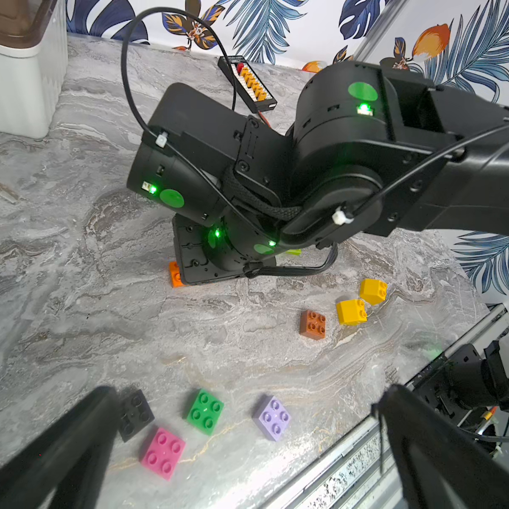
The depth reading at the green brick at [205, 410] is 30.9 cm.
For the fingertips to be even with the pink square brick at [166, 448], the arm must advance 10.3 cm.
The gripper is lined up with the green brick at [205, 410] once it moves 5.0 cm left and 20.6 cm down.
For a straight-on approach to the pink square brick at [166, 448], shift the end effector 8.5 cm left and 21.2 cm down.
